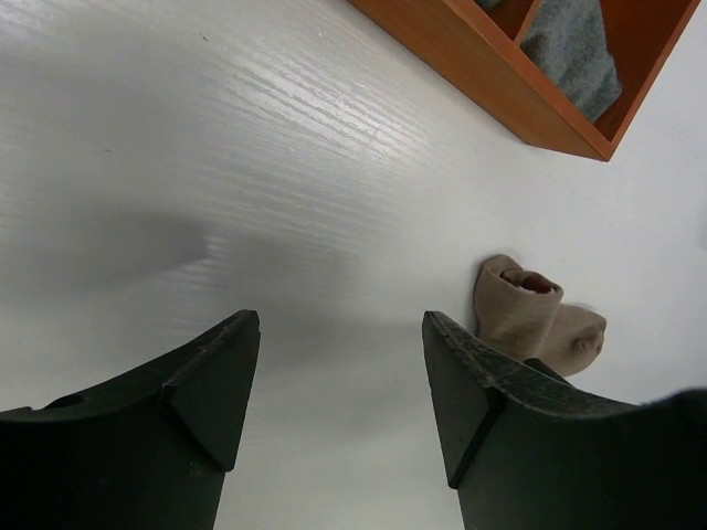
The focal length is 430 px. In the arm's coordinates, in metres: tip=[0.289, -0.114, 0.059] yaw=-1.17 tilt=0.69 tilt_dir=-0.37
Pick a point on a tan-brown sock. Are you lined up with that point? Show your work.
Tan-brown sock: pixel (516, 317)
Spot straight below the gripper: (283, 267)
Error right in the picture ≈ 0.130 m
Error up in the picture ≈ -0.051 m
Picture right, in the arm's axes = (cos(yaw), sin(yaw)) = (cos(-1.17), sin(-1.17)) = (0.390, -0.921)
Picture up, in the arm's axes = (-sin(yaw), cos(yaw)) = (0.921, 0.390)
Move = error right × picture right + error up × picture up = 0.130 × (0.390, -0.921) + (-0.051) × (0.921, 0.390) = (0.004, -0.140) m
Target = tip + move = (0.289, -0.114) + (0.004, -0.140) = (0.293, -0.254) m
Distance to move = √(0.004² + (-0.140)²) = 0.140 m
Lined up (within 0.02 m)? 0.140 ≥ 0.02, so no
